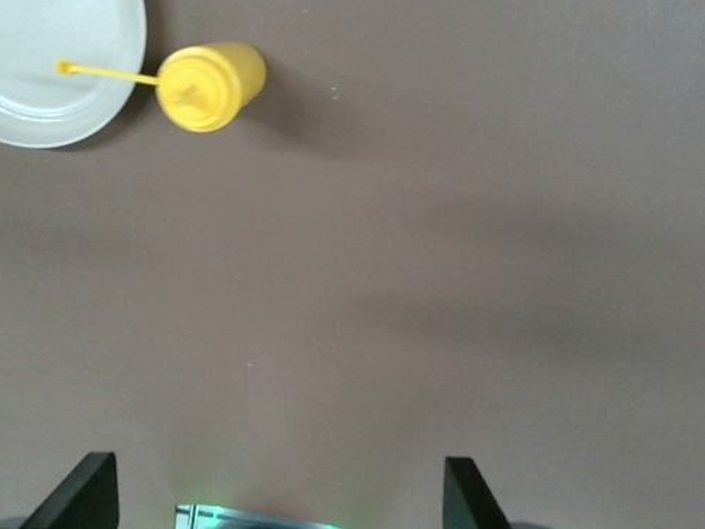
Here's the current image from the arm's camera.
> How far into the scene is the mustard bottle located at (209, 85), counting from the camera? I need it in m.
0.30m.
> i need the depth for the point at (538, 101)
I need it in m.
0.46m.
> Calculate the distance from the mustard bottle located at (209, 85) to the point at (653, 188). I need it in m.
0.38m.
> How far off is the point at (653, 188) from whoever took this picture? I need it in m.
0.49m.
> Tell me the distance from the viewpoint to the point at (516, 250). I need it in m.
0.50m.
